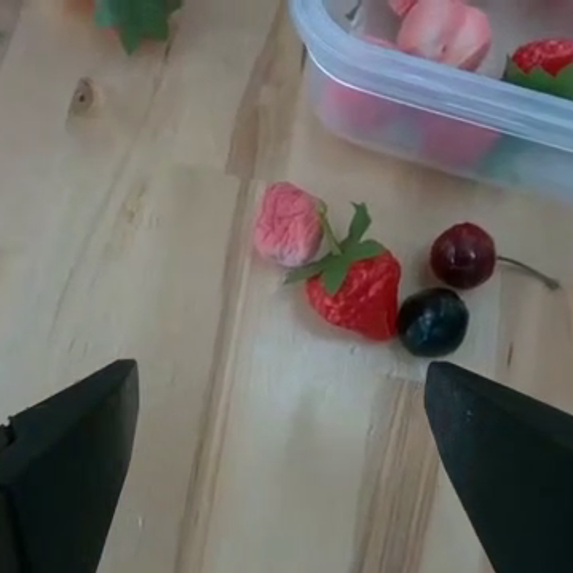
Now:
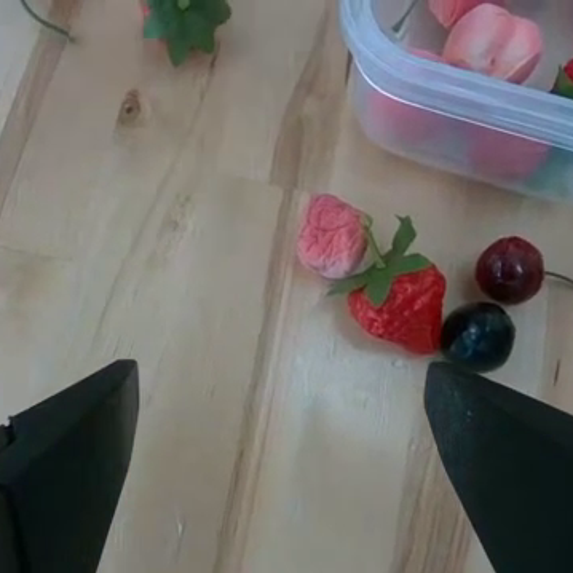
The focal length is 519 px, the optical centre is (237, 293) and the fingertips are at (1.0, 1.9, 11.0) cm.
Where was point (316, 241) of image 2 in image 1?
[273, 230]
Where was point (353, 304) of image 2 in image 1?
[310, 291]
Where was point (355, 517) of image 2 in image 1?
[315, 506]
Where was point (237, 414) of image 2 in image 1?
[196, 404]
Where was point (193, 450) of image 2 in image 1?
[153, 443]
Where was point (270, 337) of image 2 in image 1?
[229, 327]
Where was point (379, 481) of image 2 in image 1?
[339, 469]
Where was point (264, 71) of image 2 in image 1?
[219, 59]
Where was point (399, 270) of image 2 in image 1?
[355, 257]
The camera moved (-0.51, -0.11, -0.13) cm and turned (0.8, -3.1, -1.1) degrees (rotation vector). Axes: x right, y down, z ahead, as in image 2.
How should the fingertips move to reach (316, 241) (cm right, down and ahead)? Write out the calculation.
Match in image 1: (273, 230)
Lens distortion: small
Corrected for the turn = (273, 230) rotated by (-0.8, 3.1, 1.1) degrees = (302, 238)
Parallax in x = 302 - 316 = -14 px
Pixels from centre = 302 - 237 = 65 px
Depth = (focal length * move right - pixels from centre * move ahead) / parallax = (519 * (-0.51) - 65 * (-0.13)) / (-14) = (-264.69 - (-8.45)) / (-14) = -256.24 / (-14) = 18.3 cm
Right of the camera = (x - centre x) * depth / focal length = (316 - 237) * 18.3 / 519 = 2.8 cm
Down from the camera = (y - centre y) * depth / focal length = (241 - 293) * 18.3 / 519 = -1.8 cm
Offset = (right, down, depth) - fingertips = (2.8, -1.8, 18.3) - (1.0, 1.9, 11.0) = (1.8, -3.7, 7.3) cm
Between the fingers? no
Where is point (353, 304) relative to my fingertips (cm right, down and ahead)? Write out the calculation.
Match in image 1: (310, 291)
Lens distortion: small
Corrected for the turn = (310, 291) rotated by (-0.8, 3.1, 1.1) degrees = (339, 300)
Parallax in x = 339 - 353 = -14 px
Pixels from centre = 339 - 237 = 102 px
Depth = (focal length * move right - pixels from centre * move ahead) / parallax = (519 * (-0.51) - 102 * (-0.13)) / (-14) = (-264.69 - (-13.26)) / (-14) = -251.43 / (-14) = 18.0 cm
Right of the camera = (x - centre x) * depth / focal length = (353 - 237) * 18.0 / 519 = 4.0 cm
Down from the camera = (y - centre y) * depth / focal length = (304 - 293) * 18.0 / 519 = 0.4 cm
Offset = (right, down, depth) - fingertips = (4.0, 0.4, 18.0) - (1.0, 1.9, 11.0) = (3.0, -1.5, 7.0) cm
Between the fingers? no
